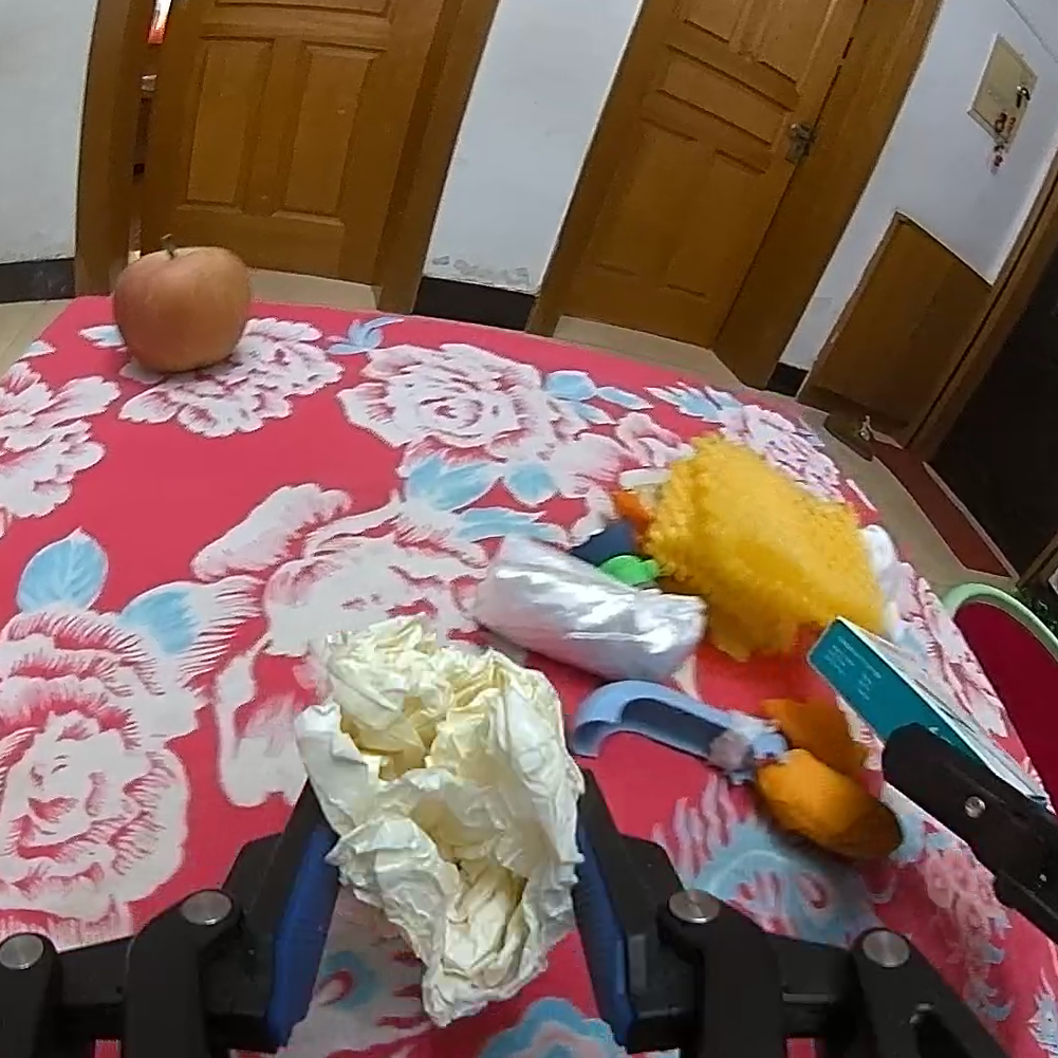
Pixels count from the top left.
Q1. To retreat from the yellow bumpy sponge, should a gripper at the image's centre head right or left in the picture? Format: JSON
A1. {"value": "left"}

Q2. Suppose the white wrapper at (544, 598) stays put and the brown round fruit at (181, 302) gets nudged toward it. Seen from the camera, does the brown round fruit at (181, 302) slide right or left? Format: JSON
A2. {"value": "right"}

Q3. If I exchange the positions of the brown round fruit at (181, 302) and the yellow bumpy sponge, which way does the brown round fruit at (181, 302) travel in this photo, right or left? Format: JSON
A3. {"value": "right"}

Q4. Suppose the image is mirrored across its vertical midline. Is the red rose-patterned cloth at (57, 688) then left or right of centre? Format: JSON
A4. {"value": "right"}

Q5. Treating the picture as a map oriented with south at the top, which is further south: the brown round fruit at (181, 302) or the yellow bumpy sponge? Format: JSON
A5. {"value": "the brown round fruit"}

